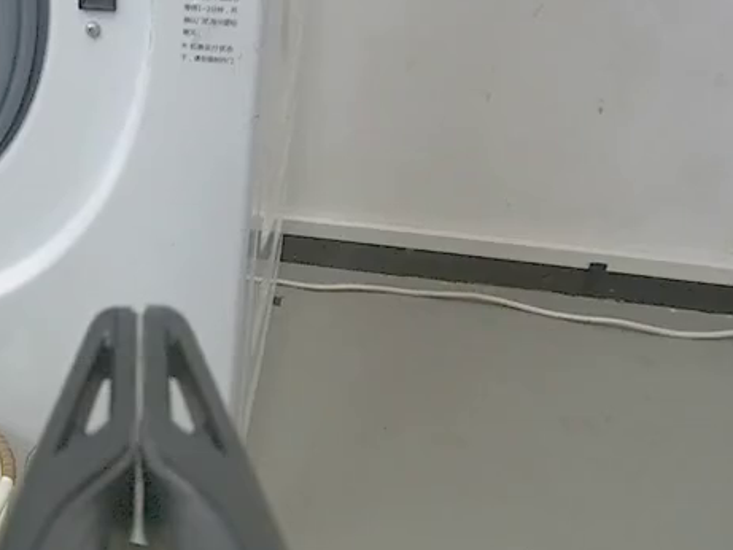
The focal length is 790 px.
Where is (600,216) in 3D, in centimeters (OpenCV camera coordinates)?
(26.9, -7.0, 106.9)

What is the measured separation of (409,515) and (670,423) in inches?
12.87

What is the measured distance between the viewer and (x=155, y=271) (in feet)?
1.60

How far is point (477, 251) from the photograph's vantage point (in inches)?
42.71

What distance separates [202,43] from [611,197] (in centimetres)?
73.6

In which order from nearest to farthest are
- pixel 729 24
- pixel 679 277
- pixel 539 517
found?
pixel 539 517 → pixel 729 24 → pixel 679 277

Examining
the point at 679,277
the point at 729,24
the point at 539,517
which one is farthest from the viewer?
the point at 679,277

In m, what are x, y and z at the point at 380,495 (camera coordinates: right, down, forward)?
(0.012, 0.210, 0.785)

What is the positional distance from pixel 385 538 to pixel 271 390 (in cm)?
21.3

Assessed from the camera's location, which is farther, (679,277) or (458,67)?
(679,277)

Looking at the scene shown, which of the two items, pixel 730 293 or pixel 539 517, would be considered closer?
pixel 539 517

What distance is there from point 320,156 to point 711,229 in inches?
18.30

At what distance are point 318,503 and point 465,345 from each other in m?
0.32

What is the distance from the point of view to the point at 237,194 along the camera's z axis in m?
0.46

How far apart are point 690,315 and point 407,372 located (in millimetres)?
385

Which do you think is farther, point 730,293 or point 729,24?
point 730,293

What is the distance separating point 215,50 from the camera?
41.6 cm

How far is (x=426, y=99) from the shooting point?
986 mm

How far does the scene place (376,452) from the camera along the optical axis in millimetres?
833

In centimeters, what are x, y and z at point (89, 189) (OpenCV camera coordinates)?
(-17.2, -5.6, 47.6)

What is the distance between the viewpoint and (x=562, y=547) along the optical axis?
2.528 ft

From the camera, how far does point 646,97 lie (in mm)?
993

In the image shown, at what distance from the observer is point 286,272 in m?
1.08
